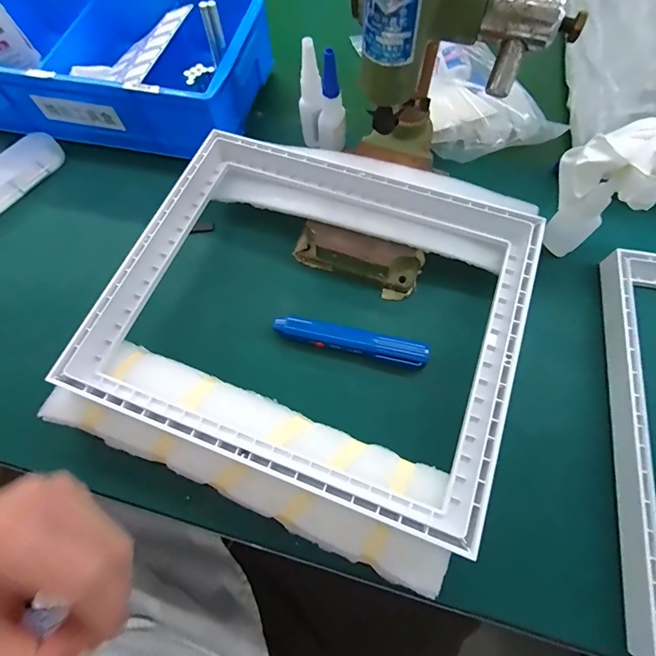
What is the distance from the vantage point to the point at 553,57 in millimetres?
484

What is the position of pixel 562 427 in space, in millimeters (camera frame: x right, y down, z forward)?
(218, 92, 347)

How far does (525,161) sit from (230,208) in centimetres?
32.8

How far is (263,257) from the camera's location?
0.40 m

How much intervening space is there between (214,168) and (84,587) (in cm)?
34.9

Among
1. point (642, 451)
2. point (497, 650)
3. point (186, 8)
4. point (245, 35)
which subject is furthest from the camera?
point (497, 650)

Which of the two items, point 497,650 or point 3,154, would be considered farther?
point 497,650

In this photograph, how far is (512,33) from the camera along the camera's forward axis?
217 mm

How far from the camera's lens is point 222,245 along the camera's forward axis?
0.40m

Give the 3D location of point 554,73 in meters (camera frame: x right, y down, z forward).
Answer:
(0.297, -0.332, 0.488)

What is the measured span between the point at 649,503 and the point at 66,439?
19.27 inches

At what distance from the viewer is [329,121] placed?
396 millimetres

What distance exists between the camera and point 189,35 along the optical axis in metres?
0.43

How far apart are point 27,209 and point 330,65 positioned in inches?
15.07

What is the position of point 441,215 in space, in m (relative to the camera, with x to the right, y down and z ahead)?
(0.106, -0.105, 0.350)

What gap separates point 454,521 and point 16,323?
1.592 feet

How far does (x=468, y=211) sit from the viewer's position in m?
0.34

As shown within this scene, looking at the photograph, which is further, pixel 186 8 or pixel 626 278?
pixel 186 8

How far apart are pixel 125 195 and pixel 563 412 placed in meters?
0.54

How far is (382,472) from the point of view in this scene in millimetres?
273

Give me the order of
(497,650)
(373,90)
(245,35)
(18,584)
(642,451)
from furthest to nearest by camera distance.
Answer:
(497,650)
(245,35)
(642,451)
(373,90)
(18,584)

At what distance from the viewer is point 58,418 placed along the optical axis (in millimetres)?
298

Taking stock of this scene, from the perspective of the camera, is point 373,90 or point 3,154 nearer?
point 373,90
